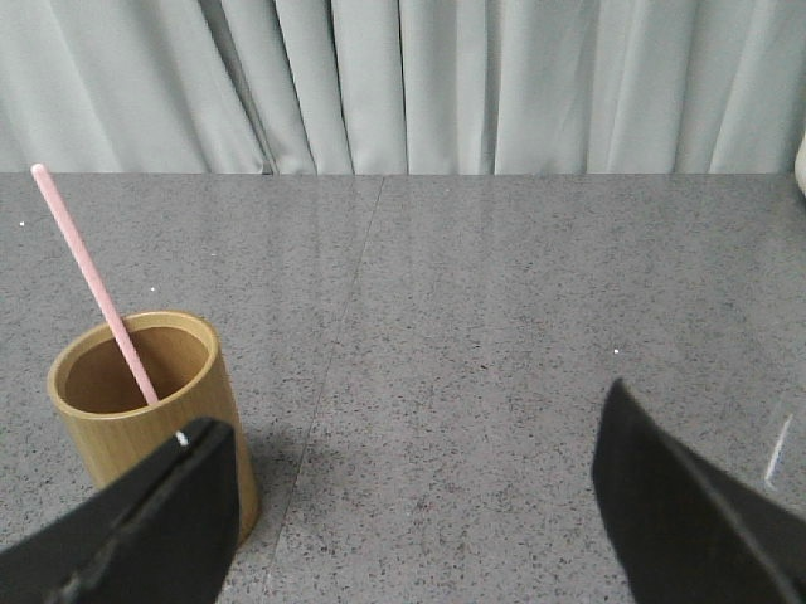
How far are you from the chopstick at <95, 283>? Measure from the fingertips. In mm, please. Format: JSON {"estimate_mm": 266}
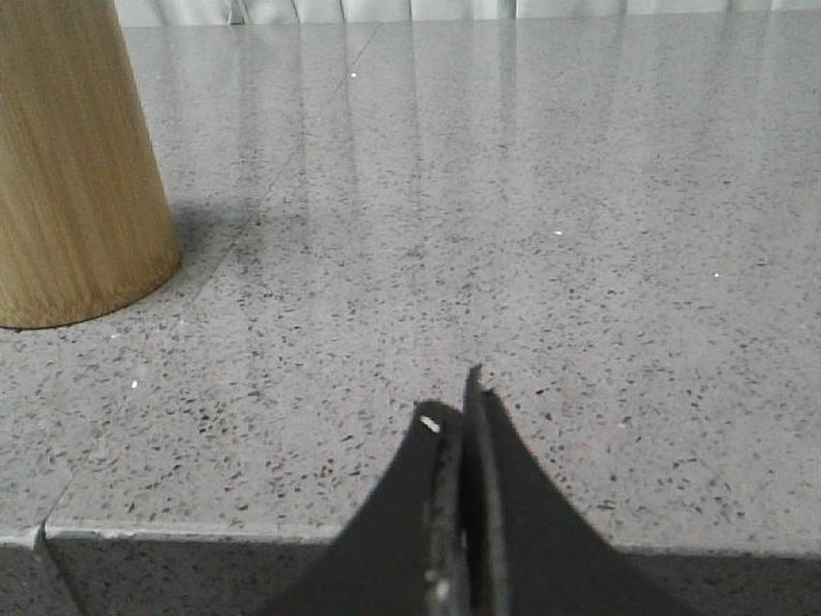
How far are you from the bamboo cylinder at <75, 137>? Measure from the fingertips. In mm, please. Format: JSON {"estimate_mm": 194}
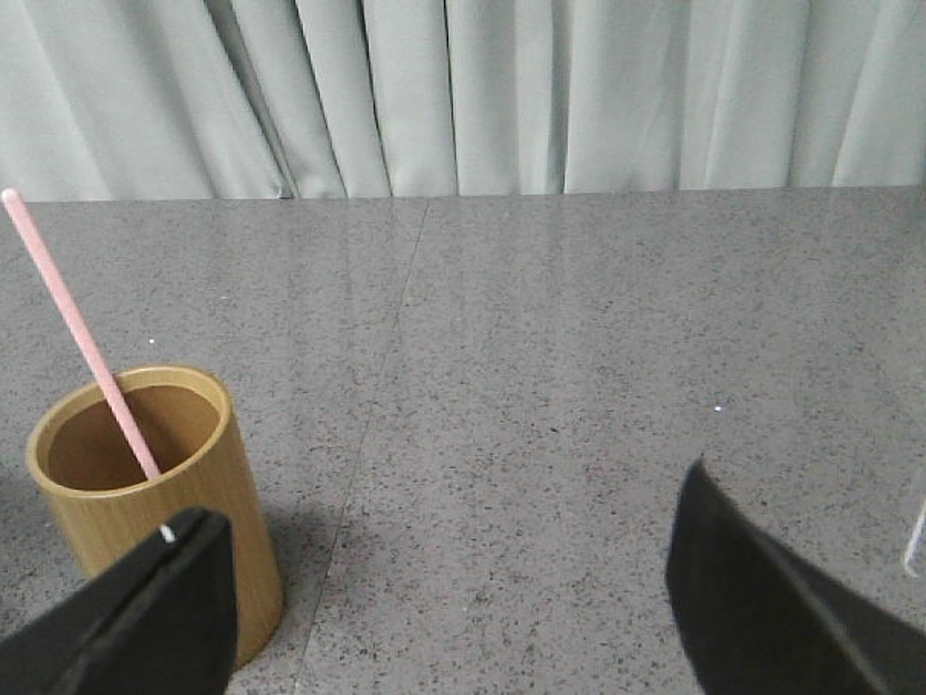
How far are you from the yellow-brown bamboo cylinder at <153, 496>? Measure from the fingertips. In mm, please. Format: JSON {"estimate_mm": 204}
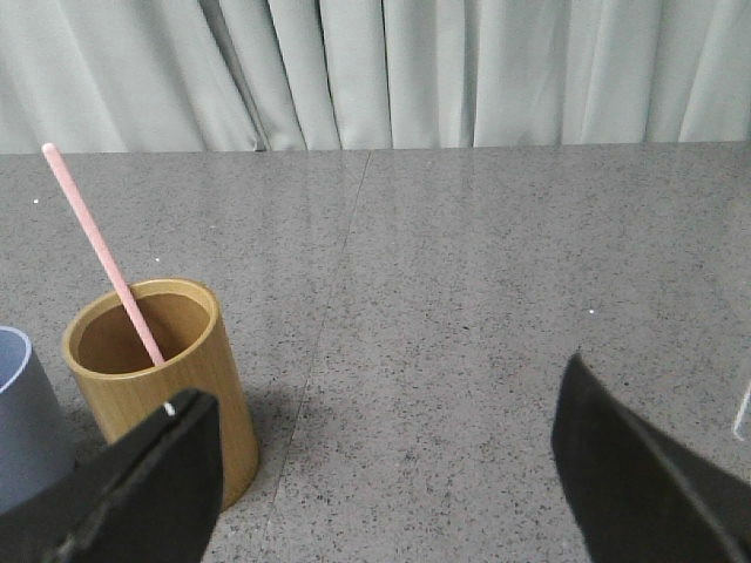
How far are you from the thin pale pink chopstick at <108, 259>? Measure from the fingertips. In mm, please. Format: JSON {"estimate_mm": 261}
